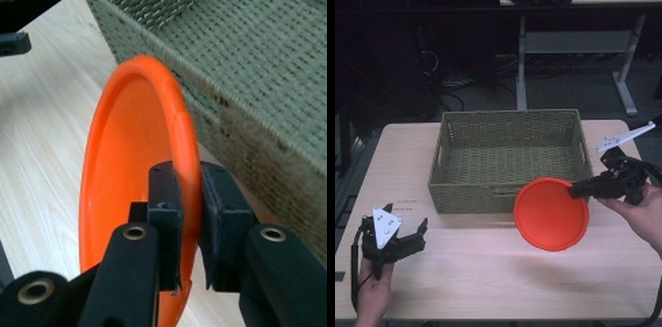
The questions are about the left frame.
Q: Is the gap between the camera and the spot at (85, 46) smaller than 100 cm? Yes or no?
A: yes
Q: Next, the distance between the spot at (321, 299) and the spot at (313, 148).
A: I get 27.3 cm.
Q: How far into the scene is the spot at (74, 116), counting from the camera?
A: Roughly 40.7 cm.
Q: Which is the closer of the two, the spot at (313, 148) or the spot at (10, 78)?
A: The spot at (313, 148) is closer to the camera.
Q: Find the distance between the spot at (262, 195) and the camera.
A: It's about 26.9 cm away.
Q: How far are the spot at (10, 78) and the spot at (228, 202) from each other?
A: Straight line: 51.6 cm.
